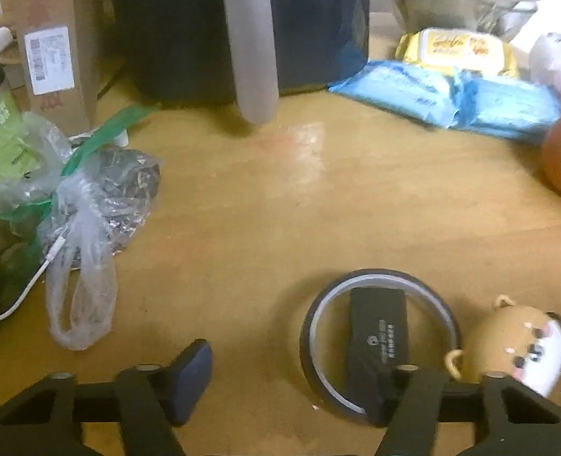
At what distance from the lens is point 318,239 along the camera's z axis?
0.262 m

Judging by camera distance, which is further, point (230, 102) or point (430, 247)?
point (230, 102)

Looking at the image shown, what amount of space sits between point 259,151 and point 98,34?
0.752 ft

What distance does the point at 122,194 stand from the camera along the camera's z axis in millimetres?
279

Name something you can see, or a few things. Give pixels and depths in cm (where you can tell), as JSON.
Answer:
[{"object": "tape ring", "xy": [381, 335]}, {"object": "tabletop", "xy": [336, 201], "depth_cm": 28.5}]

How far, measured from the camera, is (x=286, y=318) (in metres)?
0.225

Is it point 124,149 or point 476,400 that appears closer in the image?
point 476,400

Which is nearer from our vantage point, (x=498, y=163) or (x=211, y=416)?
(x=211, y=416)

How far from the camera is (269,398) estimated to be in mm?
194

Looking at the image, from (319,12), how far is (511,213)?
0.236 m

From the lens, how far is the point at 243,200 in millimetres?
290

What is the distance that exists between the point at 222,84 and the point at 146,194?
13.3 cm

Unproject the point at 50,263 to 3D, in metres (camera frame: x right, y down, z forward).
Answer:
(-0.157, 0.021, 0.236)

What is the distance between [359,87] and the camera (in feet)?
1.215

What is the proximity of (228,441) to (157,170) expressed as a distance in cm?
21.9

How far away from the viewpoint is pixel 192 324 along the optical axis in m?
0.224

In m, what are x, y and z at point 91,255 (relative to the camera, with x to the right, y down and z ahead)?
(-0.127, 0.017, 0.243)

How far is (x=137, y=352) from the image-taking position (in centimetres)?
21.3
